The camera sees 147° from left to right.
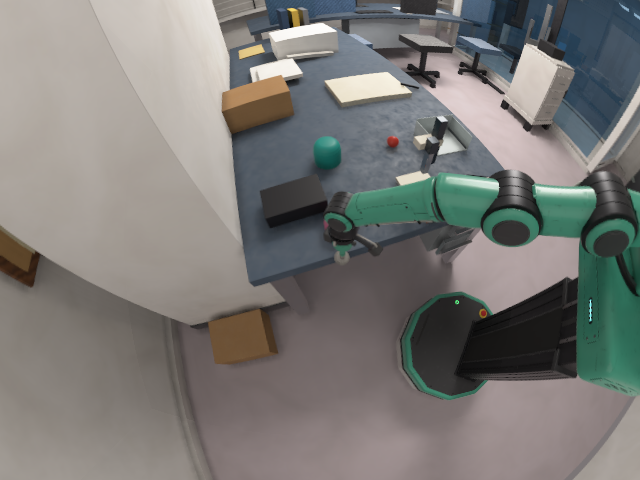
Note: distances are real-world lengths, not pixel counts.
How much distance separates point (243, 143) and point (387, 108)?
2.314 feet

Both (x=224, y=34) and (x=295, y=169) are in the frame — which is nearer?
(x=295, y=169)

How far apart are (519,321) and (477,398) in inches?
30.86

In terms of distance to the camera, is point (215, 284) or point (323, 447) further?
point (323, 447)

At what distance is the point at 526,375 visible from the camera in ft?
1.63

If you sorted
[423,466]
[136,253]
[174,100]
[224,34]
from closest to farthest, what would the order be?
[174,100] < [136,253] < [423,466] < [224,34]

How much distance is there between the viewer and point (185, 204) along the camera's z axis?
0.53 m

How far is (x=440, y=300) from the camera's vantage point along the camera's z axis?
1121mm

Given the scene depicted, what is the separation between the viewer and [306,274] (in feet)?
5.00

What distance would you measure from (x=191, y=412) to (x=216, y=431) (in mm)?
197

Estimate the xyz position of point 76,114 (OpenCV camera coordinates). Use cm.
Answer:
(-42.0, -21.6, 24.1)

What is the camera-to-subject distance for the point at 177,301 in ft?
3.21

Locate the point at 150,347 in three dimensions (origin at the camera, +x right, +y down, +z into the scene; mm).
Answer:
(-976, 619, 1112)

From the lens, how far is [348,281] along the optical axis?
147.7 centimetres

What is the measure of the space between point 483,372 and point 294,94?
5.201 ft

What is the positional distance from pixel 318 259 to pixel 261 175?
0.42 metres

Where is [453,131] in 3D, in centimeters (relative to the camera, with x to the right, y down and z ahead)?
(60.0, -48.7, 93.6)

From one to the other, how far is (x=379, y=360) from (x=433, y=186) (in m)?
1.19

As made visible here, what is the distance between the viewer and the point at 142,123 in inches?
12.87

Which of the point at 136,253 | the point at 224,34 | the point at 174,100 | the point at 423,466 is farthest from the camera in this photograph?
the point at 224,34

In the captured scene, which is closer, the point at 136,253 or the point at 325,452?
the point at 136,253

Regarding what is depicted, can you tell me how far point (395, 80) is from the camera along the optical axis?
45.79 inches

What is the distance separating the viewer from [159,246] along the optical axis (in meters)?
0.63
